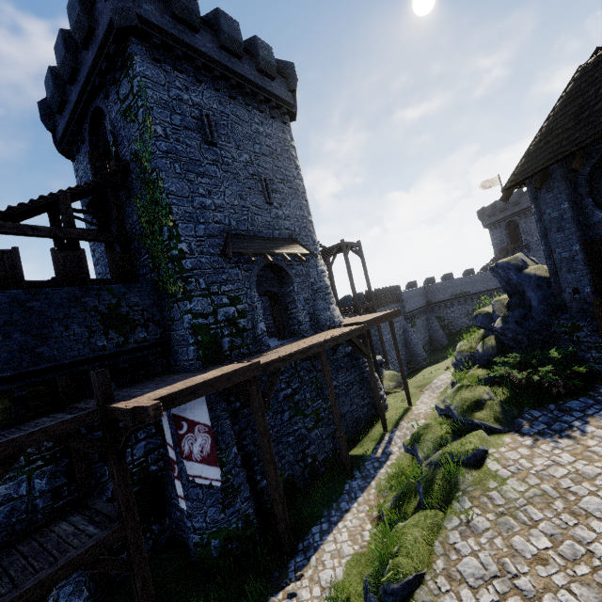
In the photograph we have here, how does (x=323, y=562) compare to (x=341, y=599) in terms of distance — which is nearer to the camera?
(x=341, y=599)

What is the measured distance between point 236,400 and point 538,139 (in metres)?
15.3

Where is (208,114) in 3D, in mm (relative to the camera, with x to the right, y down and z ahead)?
(-4377, -8820, 14219)

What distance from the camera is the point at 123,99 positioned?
13164mm

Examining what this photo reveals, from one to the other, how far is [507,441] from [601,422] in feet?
7.57

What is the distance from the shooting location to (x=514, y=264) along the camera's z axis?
13578 millimetres

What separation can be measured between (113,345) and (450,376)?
2072 centimetres

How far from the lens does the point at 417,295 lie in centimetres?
3934

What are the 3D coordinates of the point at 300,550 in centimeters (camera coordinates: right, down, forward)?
(-1, 788, 950)

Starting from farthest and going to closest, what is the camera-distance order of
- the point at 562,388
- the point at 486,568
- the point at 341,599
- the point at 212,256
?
1. the point at 212,256
2. the point at 562,388
3. the point at 341,599
4. the point at 486,568

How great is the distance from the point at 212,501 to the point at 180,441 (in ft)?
11.1

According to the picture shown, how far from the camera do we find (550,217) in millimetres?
10992

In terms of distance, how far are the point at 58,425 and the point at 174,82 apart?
46.2ft

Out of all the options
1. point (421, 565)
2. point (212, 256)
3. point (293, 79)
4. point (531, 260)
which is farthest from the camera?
point (293, 79)

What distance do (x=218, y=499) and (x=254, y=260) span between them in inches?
362

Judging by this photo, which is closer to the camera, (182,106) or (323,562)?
(323,562)

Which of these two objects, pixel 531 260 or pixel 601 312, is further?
pixel 531 260

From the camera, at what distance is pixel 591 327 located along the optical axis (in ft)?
33.6

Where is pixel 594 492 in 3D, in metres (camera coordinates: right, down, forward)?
(6.09, 3.96, 6.23)

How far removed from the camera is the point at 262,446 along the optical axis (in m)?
9.78

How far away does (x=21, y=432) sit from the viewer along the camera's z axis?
7.48 m

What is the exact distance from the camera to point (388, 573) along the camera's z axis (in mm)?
6113

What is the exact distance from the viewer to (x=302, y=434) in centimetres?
1368
